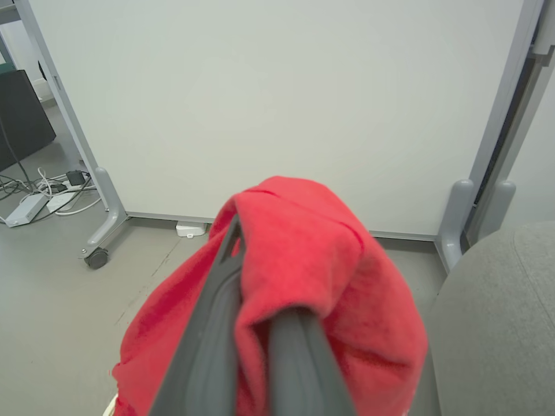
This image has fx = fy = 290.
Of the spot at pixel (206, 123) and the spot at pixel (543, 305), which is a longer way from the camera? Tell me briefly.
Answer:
the spot at pixel (206, 123)
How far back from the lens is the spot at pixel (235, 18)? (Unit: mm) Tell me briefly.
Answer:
Approximately 523 mm.
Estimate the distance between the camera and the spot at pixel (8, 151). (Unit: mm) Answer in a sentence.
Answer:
It's about 1474 mm away.
